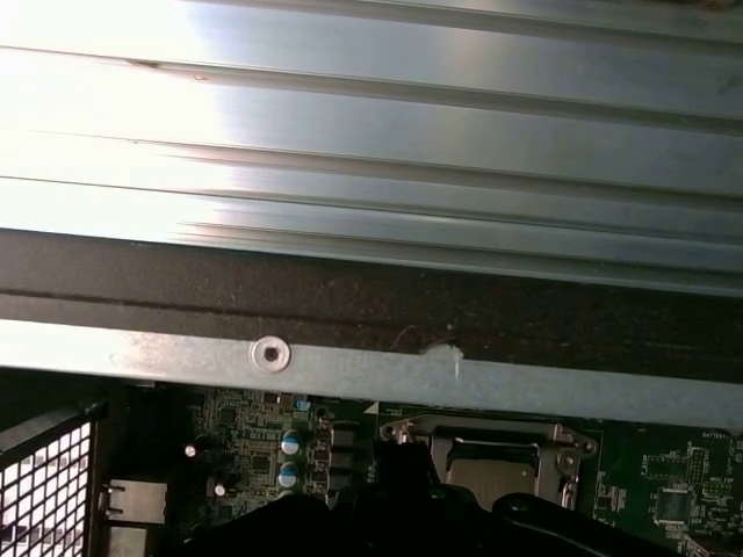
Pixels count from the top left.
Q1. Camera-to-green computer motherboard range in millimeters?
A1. ~218 mm

